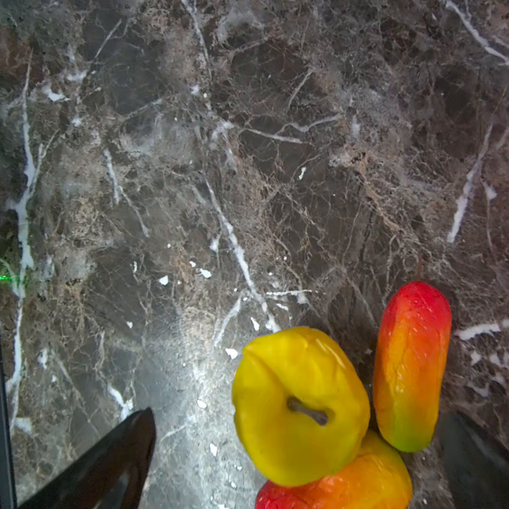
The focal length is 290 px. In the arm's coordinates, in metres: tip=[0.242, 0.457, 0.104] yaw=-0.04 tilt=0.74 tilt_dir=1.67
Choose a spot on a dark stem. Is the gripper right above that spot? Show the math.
Dark stem: at (294, 404)
Where the gripper would land: (300, 407)
Error right in the picture ≈ -0.002 m
Error up in the picture ≈ 0.001 m
Picture right, in the arm's axes = (cos(yaw), sin(yaw)) = (cos(-0.04), sin(-0.04)) = (0.999, -0.040)
Picture up, in the arm's axes = (-sin(yaw), cos(yaw)) = (0.040, 0.999)
Move = error right × picture right + error up × picture up = -0.002 × (0.999, -0.040) + 0.001 × (0.040, 0.999) = (-0.002, 0.001) m
Target = tip + move = (0.242, 0.457) + (-0.002, 0.001) = (0.240, 0.458) m
Length of the move = √((-0.002)² + 0.001²) = 0.002 m
Lined up (within 0.02 m)? 0.002 < 0.02, so yes
